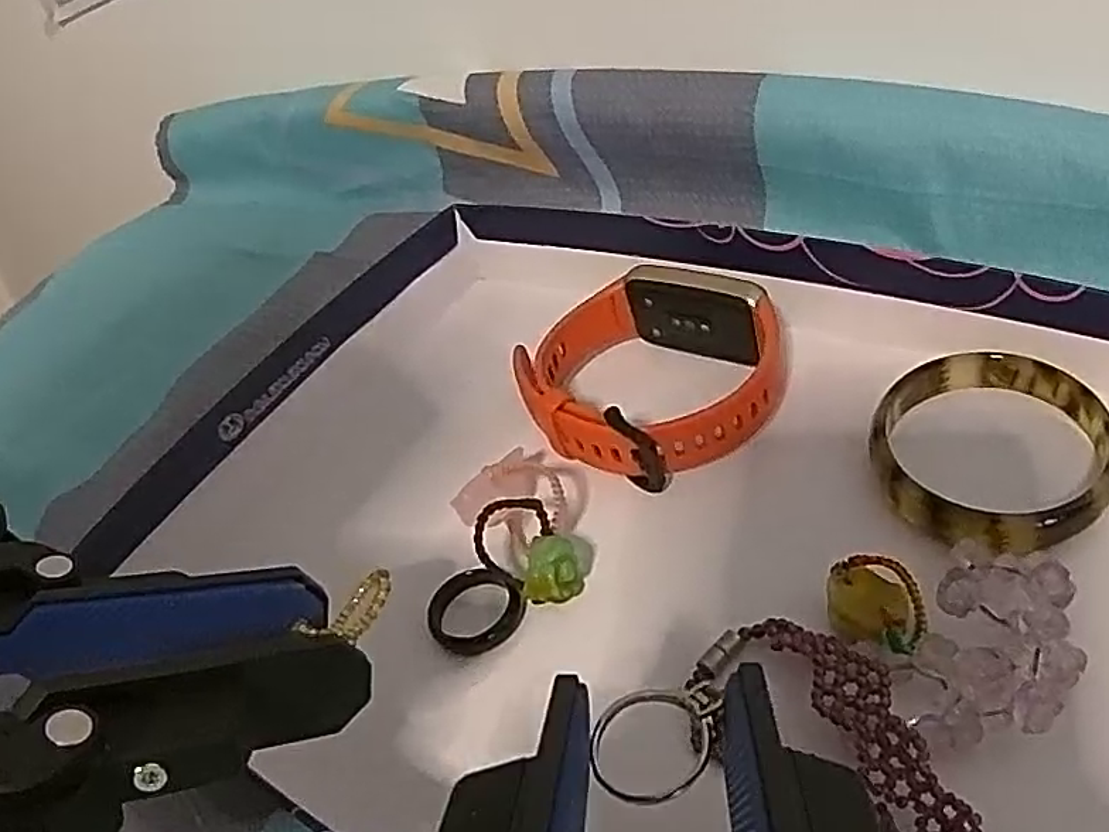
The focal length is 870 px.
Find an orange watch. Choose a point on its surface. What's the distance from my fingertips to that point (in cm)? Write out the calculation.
Where the fingertips would meet: at (657, 725), depth: about 12.9 cm
Orange watch: at (681, 309), depth: about 23.6 cm
Forward = object depth - fingertip depth = 23.6 - 12.9 = 10.7 cm
Right of the fingertips: about 0.7 cm
Down from the fingertips: about -8.6 cm
Total distance = sqrt(forward^2 + right^2 + down^2) = sqrt(10.7^2 + 0.7^2 + (-8.6)^2) = 13.7 cm
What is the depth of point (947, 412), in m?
0.213
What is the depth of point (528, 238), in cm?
28.0
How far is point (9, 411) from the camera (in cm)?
32.3
